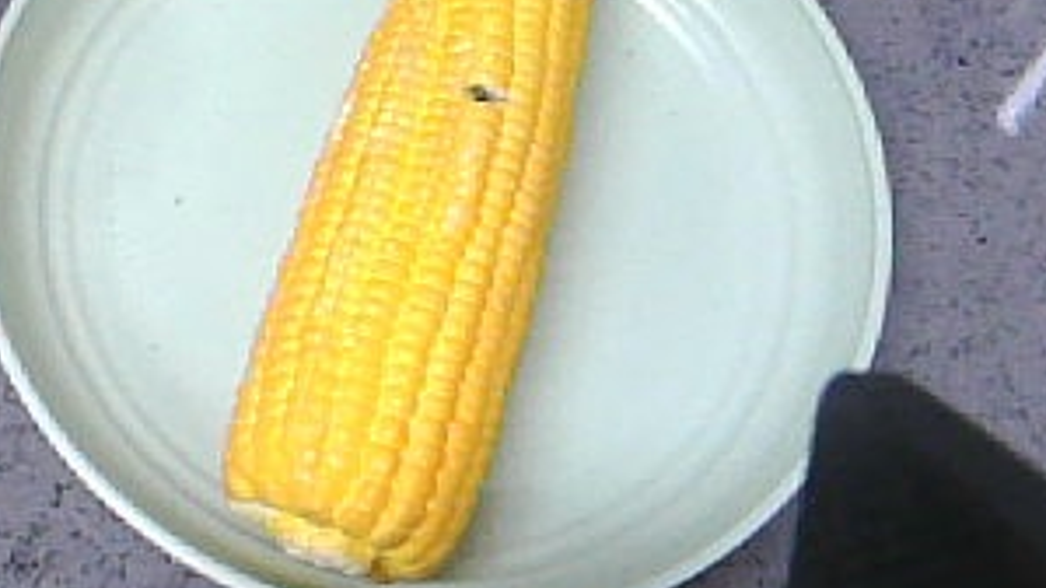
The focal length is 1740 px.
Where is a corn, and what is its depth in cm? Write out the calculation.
Position in the image: (383, 358)
Opposite edges: (326, 149), (549, 210)
Span in the image = sqrt((549 - 326)**2 + (210 - 149)**2) = 231 px
Real span ~ 4.6 cm
Distance from the camera = focal length * real span / span in the image = 1740 * 4.6 / 231 = 34.6 cm
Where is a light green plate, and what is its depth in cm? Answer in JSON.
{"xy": [173, 54], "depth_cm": 39.6}
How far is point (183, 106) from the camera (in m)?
0.392
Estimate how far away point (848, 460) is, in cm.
11.4
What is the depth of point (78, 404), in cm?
34.7
